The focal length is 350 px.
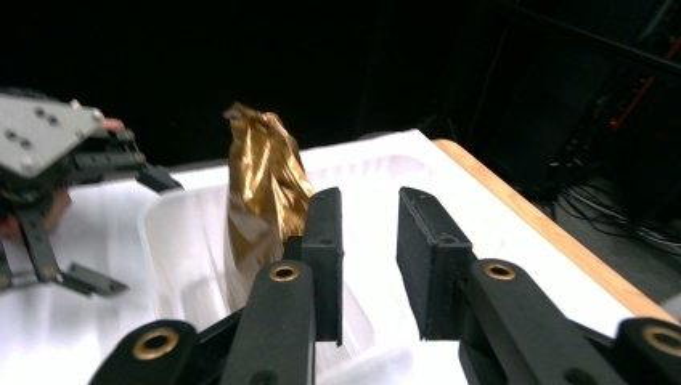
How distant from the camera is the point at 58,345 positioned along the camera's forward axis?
240 millimetres

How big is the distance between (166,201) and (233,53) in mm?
819

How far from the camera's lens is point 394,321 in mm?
293

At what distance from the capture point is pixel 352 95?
1221 mm

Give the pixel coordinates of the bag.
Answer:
(260, 188)

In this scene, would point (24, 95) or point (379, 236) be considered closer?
point (24, 95)

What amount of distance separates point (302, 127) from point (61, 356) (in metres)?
1.04

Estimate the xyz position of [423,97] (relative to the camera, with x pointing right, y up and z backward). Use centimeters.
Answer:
(33.5, 38.3, -140.3)

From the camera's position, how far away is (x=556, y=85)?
1.31 m

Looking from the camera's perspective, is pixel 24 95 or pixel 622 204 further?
pixel 622 204

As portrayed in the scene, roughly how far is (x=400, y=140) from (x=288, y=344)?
0.48 metres

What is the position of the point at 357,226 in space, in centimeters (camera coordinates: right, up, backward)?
(1.8, -3.6, -36.2)

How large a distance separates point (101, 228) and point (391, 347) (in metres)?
0.28

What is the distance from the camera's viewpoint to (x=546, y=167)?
1437 mm

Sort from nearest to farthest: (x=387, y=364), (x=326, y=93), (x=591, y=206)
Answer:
1. (x=387, y=364)
2. (x=326, y=93)
3. (x=591, y=206)

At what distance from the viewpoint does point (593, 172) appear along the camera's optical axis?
1.74 m

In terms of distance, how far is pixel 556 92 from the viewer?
1.32m

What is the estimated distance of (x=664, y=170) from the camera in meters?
1.36
